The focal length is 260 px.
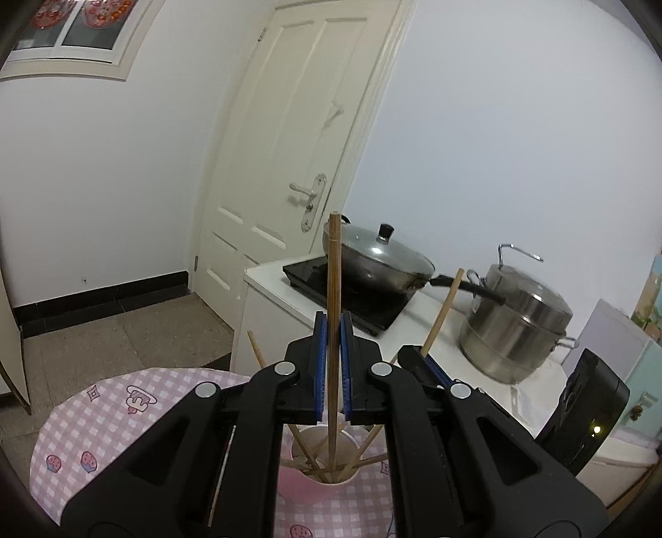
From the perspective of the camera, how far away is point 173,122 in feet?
3.493

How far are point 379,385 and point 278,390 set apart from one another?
0.032m

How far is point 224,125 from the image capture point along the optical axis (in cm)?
126.8

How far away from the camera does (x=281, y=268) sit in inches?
26.47

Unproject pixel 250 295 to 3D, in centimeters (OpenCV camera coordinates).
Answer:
(-19.7, 9.7, 58.4)

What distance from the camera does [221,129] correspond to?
1278 mm

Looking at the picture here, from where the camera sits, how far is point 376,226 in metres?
0.927

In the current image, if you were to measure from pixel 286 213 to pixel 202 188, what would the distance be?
2.282ft

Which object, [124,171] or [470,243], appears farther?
[124,171]

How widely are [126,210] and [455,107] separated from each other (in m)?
1.624

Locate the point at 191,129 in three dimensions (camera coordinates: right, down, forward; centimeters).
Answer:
(-81.5, -72.0, 118.0)

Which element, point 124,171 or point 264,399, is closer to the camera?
point 264,399

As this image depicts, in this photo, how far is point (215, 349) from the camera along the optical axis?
123.6 centimetres

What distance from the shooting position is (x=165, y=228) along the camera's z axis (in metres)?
1.330

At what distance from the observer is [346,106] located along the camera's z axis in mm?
911

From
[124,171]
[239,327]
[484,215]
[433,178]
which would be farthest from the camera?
[124,171]

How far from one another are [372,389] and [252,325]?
577mm

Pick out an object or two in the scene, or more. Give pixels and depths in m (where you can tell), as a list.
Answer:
- upright wooden chopstick [334, 265]: 0.110 m
- pink checked cloth [108, 418]
- pink cup [296, 488]
- steel steamer pot [517, 331]: 0.427 m
- closed door [290, 166]: 1.081 m
